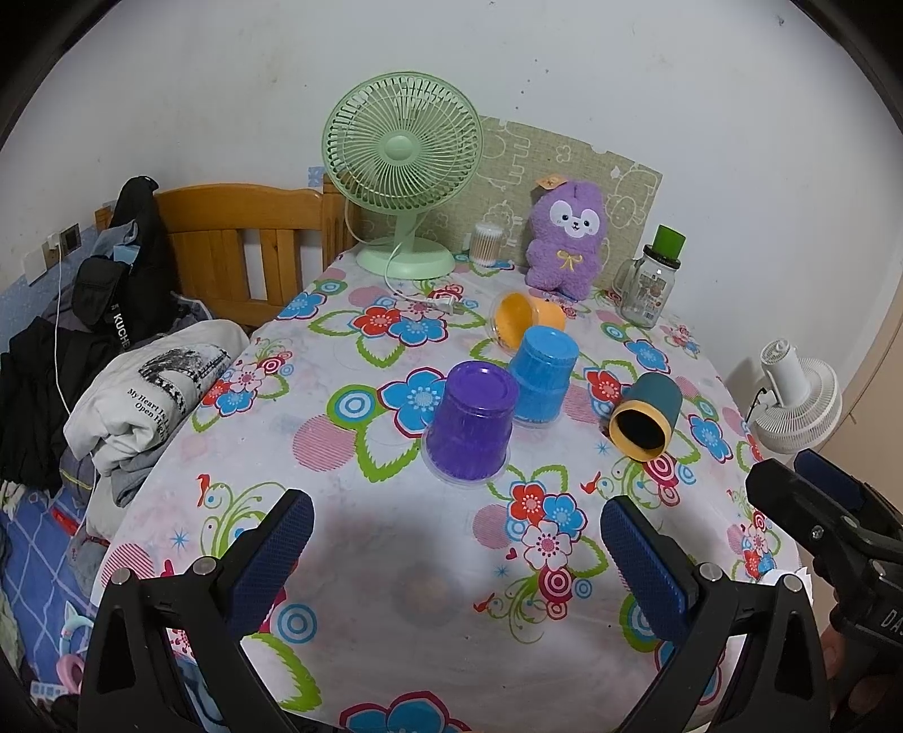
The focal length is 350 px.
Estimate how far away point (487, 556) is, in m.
0.232
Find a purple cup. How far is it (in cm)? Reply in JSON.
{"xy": [472, 425], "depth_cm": 24.0}
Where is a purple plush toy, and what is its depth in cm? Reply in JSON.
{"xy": [567, 240], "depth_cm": 53.0}
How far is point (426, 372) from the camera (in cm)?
37.1
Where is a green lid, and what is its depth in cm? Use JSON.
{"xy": [668, 243], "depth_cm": 46.4}
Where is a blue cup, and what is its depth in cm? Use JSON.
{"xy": [541, 376], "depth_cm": 30.1}
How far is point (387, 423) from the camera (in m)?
0.311
